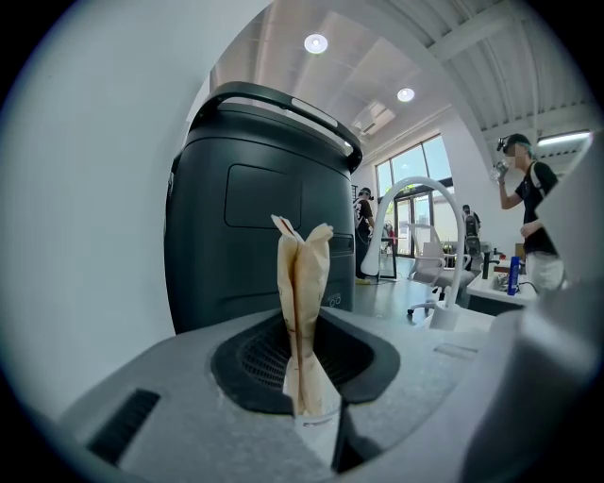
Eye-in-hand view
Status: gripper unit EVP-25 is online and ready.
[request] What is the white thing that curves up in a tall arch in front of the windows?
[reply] It looks like a slim, bent white arm or tube rising from a white base, but its exact purpose isn't clear.
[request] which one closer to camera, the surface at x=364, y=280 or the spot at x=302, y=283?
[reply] the spot at x=302, y=283
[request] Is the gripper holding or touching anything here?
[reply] It isn't clear that it's holding anything, though a pair of tan, papery-looking pieces stands upright right in front of the camera.
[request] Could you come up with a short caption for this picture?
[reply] Wrist-camera view of a bright, busy workspace
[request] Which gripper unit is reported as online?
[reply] EVP-25
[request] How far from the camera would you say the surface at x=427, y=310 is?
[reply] 111.1 cm
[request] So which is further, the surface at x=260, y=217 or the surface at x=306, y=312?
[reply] the surface at x=260, y=217
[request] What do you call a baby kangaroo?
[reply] A joey
